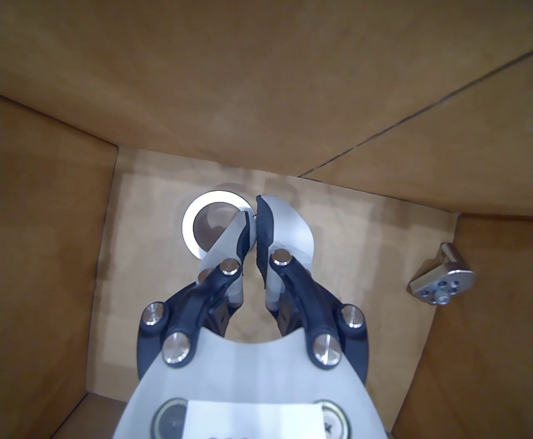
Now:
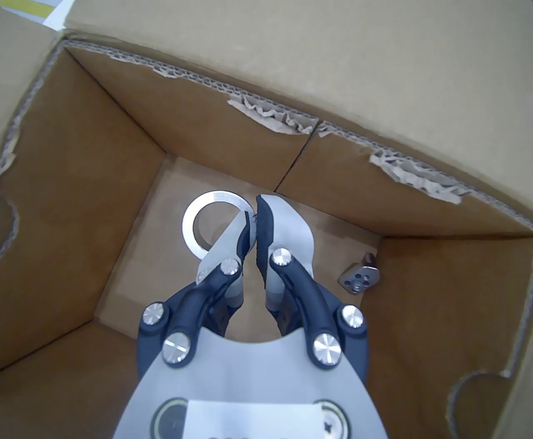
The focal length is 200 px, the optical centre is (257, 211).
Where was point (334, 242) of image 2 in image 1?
[397, 235]
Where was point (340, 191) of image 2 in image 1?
[462, 172]
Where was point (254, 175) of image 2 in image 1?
[268, 159]
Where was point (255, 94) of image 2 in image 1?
out of view
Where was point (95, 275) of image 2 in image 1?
[61, 357]
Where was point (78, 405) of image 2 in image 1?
out of view
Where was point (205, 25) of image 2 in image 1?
out of view
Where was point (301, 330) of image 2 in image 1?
on the gripper
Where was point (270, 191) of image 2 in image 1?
[292, 177]
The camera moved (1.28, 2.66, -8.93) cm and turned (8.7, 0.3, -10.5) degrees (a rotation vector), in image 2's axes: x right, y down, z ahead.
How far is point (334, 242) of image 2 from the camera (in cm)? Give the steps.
In image 1: (397, 235)
Lens distortion: too large to triangulate
Estimated depth ≈ 24.2 cm
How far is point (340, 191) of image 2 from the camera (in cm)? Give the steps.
In image 1: (462, 172)
Lens distortion: too large to triangulate
Estimated depth ≈ 16.1 cm
